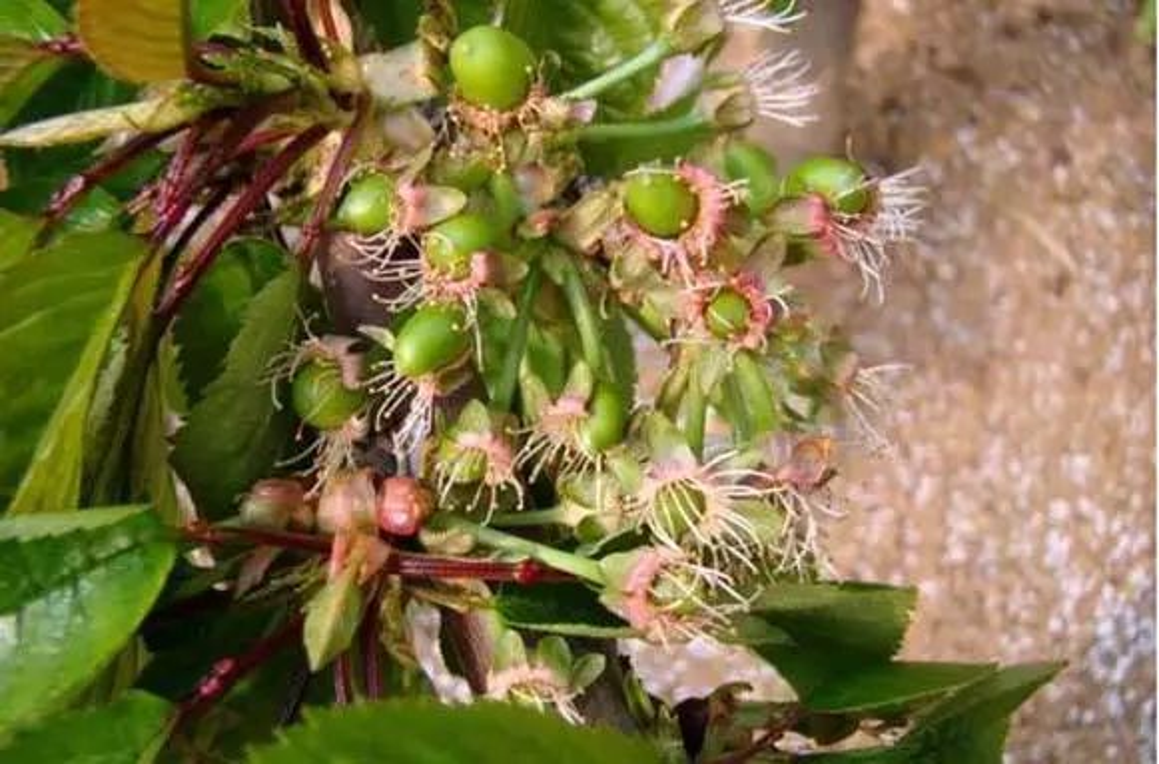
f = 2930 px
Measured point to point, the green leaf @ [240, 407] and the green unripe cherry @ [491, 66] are 44 mm apart.
